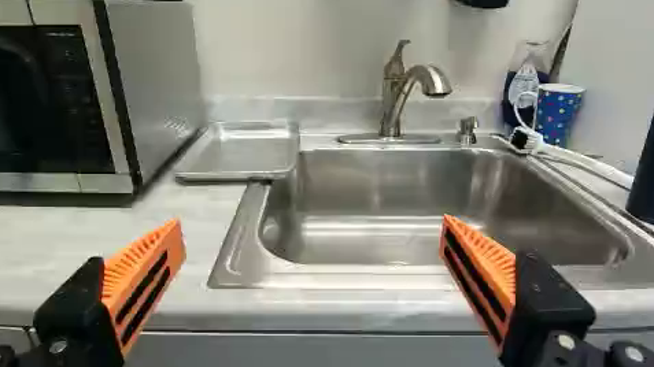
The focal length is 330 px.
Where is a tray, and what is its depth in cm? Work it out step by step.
Location: (237, 151)
Opposite edges: (188, 153), (298, 148)
Apparent size = √((298 - 188)² + (153 - 148)²) = 110 px
Actual size ≈ 25.0 cm
Distance = focal length × actual size / apparent size = 330 × 25.0 / 110 = 75.0 cm
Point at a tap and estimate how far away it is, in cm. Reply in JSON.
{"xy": [398, 100], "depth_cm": 75.0}
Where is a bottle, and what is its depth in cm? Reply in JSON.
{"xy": [525, 70], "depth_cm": 79.6}
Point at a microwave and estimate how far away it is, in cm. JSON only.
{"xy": [152, 70], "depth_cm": 58.7}
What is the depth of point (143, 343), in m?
0.381
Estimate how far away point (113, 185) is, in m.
0.528
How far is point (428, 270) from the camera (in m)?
0.412
